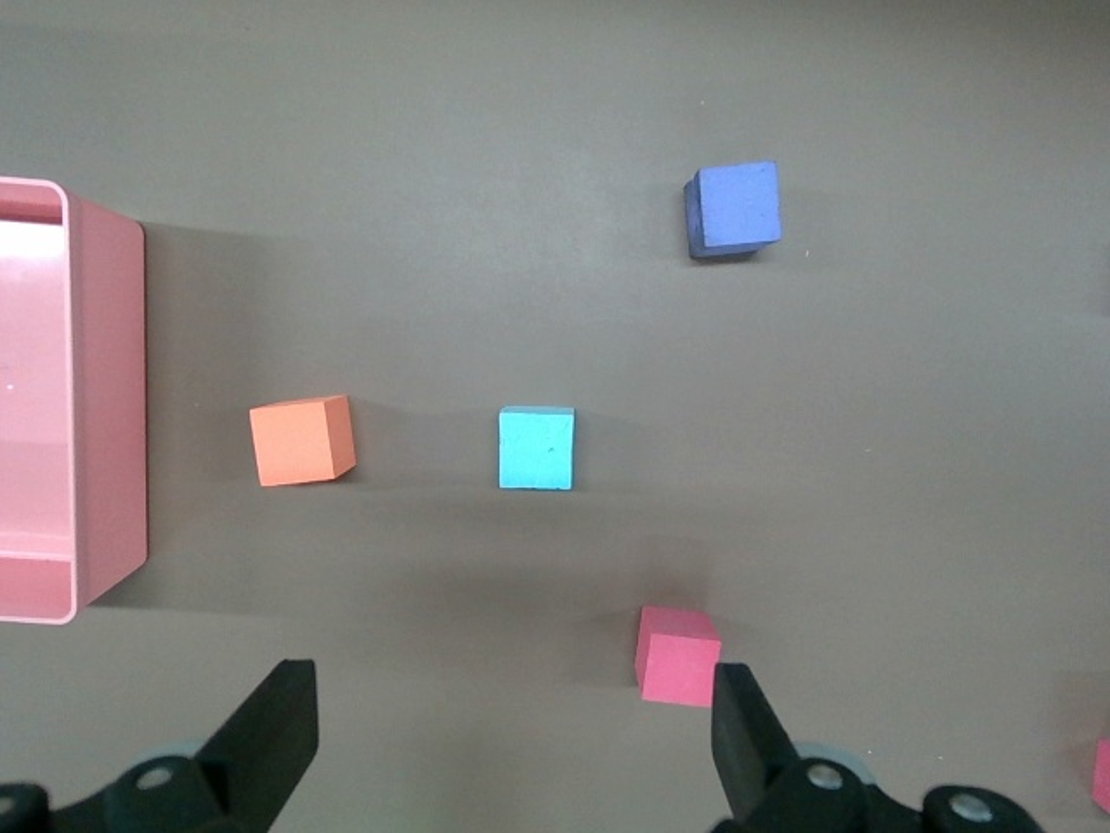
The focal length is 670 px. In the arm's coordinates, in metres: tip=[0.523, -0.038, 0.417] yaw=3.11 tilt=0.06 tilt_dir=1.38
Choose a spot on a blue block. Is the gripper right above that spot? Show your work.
Blue block: pixel (538, 434)
Where the gripper would land: (552, 433)
Error right in the picture ≈ -0.011 m
Error up in the picture ≈ -0.001 m
Picture right, in the arm's axes = (cos(yaw), sin(yaw)) = (cos(3.11), sin(3.11)) = (-1.000, 0.032)
Picture up, in the arm's axes = (-sin(yaw), cos(yaw)) = (-0.032, -1.000)
Move = error right × picture right + error up × picture up = -0.011 × (-1.000, 0.032) + (-0.001) × (-0.032, -1.000) = (0.011, 0.001) m
New position = tip + move = (0.523, -0.038) + (0.011, 0.001) = (0.534, -0.037) m
Distance to move = √(0.011² + 0.001²) = 0.011 m
Lined up (within 0.02 m)? 0.011 < 0.02, so yes
